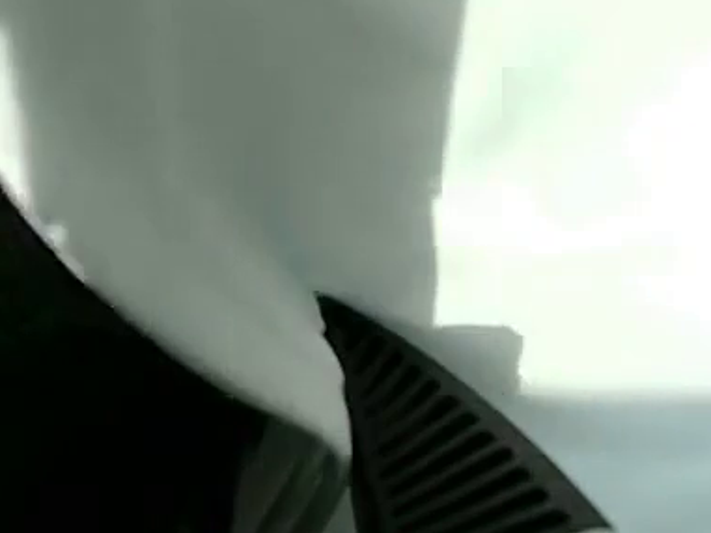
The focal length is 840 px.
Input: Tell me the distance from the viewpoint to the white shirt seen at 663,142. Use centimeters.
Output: Roughly 16.4 centimeters from the viewpoint.
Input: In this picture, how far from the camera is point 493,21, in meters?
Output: It's about 0.147 meters away.
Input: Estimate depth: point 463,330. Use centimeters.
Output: The depth is 17.4 centimeters.
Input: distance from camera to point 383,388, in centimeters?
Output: Point 383,388 sits about 14.1 centimeters away.
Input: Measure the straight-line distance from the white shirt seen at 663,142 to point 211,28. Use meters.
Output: It's about 0.089 meters.
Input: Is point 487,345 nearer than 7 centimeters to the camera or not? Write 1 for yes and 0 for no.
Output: 0
